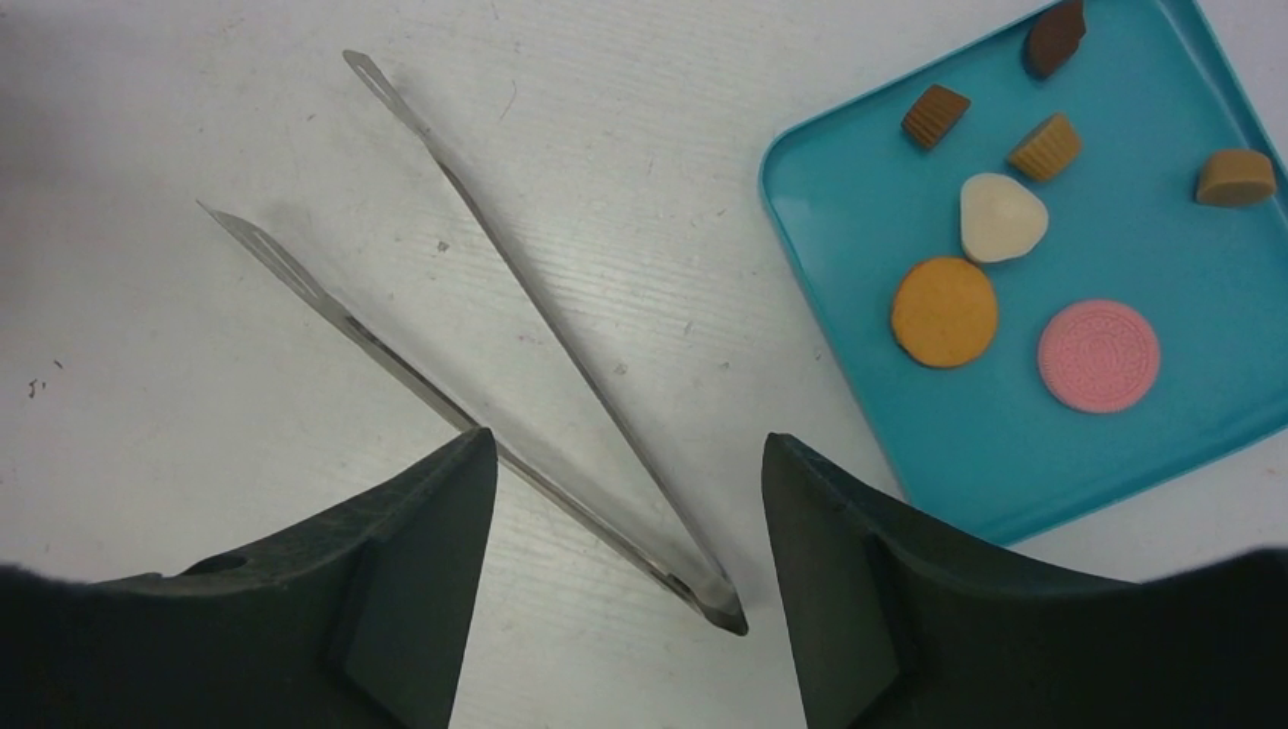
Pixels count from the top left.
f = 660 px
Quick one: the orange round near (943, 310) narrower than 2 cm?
No
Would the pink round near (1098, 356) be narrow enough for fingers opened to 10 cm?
Yes
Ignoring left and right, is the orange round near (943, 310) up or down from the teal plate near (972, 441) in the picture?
Up
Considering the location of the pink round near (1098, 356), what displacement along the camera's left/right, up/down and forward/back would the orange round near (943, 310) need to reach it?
Right 6.0 cm, down 1.8 cm, back 0.3 cm
